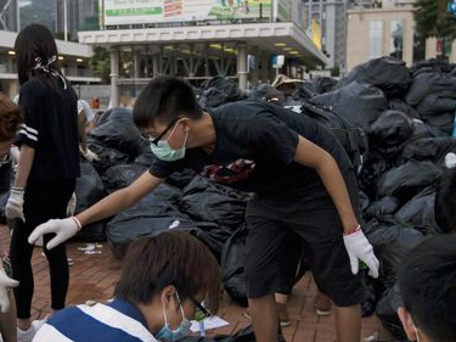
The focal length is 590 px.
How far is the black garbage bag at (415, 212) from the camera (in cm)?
378.5
